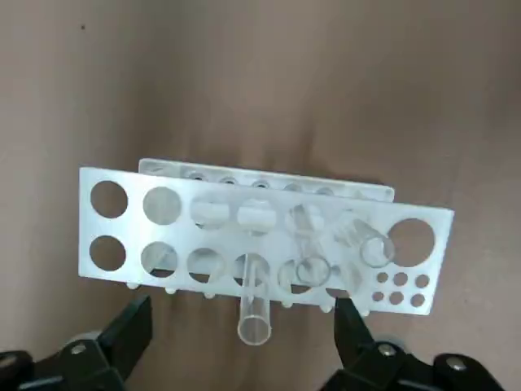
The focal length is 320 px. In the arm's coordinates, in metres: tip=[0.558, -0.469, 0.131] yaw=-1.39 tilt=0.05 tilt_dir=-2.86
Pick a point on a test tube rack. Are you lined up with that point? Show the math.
Test tube rack: pixel (264, 237)
Spot straight below the gripper: (247, 282)
Error right in the image ≈ 0.009 m
Error up in the image ≈ 0.023 m
Image right, in the arm's axes = (cos(yaw), sin(yaw)) = (cos(-1.39), sin(-1.39)) = (0.180, -0.984)
Image up, in the arm's axes = (-sin(yaw), cos(yaw)) = (0.984, 0.180)
Move = error right × image right + error up × image up = 0.009 × (0.180, -0.984) + 0.023 × (0.984, 0.180) = (0.024, -0.005) m
New position = tip + move = (0.558, -0.469) + (0.024, -0.005) = (0.582, -0.474) m
Distance to move = √(0.024² + (-0.005)²) = 0.025 m
Lined up (within 0.02 m)? 0.025 ≥ 0.02, so no
